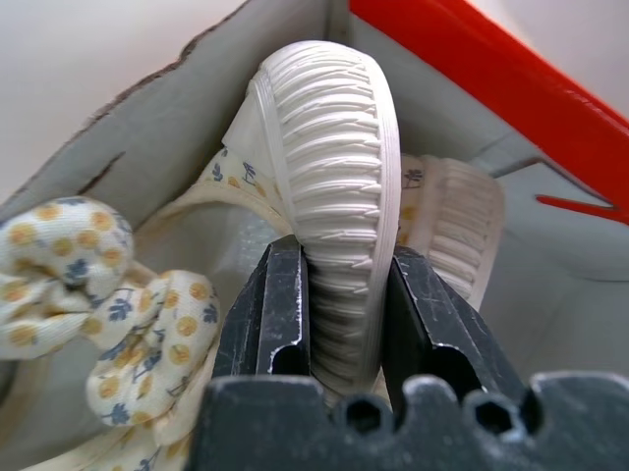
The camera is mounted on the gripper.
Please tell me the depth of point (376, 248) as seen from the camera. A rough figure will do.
7 centimetres

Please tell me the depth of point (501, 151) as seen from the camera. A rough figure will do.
11 centimetres

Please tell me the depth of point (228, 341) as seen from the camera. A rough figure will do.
6 centimetres

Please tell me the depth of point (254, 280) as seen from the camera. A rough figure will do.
7 centimetres

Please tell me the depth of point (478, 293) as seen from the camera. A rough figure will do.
10 centimetres

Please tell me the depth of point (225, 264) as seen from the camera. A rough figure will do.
11 centimetres

